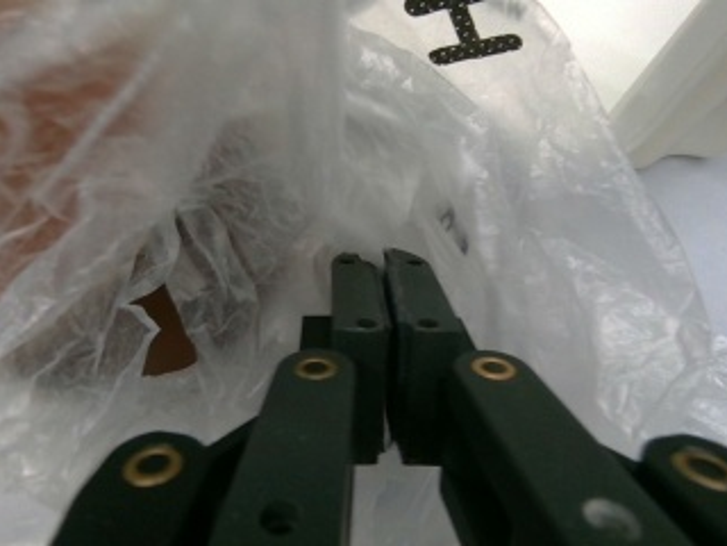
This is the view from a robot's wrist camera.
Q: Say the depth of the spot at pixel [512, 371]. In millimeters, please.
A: approx. 69 mm
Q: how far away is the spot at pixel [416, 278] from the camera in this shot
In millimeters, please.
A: approx. 87 mm
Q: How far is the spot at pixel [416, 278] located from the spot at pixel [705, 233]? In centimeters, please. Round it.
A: approx. 9 cm
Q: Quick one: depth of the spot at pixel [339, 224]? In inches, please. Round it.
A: approx. 4 in
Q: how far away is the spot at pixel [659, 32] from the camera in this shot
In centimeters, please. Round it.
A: approx. 16 cm
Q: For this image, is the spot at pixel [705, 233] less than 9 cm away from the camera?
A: no
